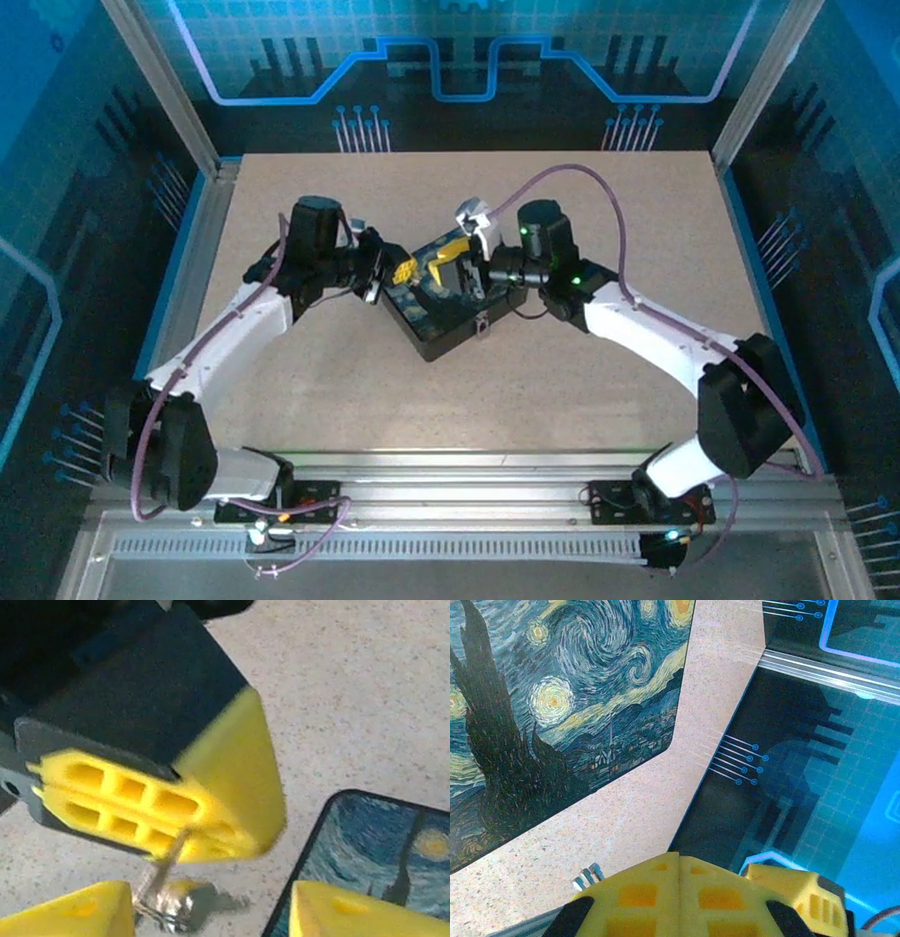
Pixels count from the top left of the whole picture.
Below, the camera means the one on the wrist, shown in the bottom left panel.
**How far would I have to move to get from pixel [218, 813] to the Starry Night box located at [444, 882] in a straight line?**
16.2 centimetres

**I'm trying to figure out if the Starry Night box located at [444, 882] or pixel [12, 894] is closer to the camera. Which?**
the Starry Night box located at [444, 882]

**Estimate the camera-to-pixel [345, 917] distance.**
7.8 centimetres

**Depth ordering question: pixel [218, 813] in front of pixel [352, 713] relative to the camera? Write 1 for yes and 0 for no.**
1

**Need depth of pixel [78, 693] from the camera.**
12.1 centimetres

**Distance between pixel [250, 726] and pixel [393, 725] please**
31.5 centimetres

